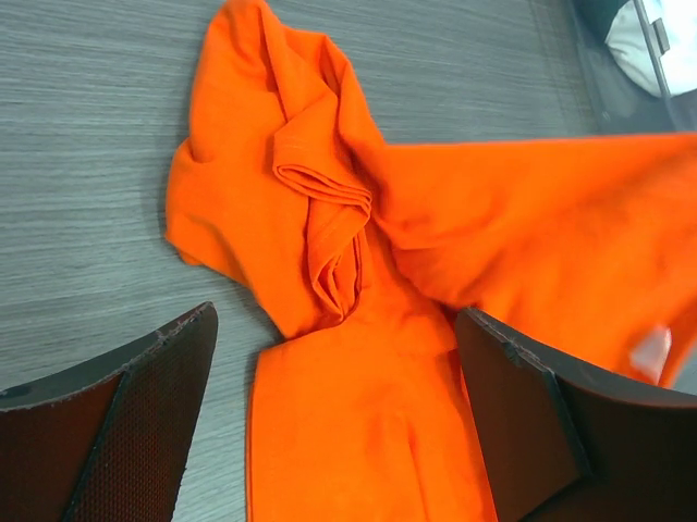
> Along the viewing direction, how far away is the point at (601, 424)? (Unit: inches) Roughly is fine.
3 in
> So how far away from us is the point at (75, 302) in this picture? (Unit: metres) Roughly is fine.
0.21 m
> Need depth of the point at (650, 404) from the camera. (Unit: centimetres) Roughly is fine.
6 cm
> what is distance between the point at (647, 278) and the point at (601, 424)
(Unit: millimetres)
214 mm
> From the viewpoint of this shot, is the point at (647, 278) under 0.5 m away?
Yes
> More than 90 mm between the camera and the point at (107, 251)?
Yes
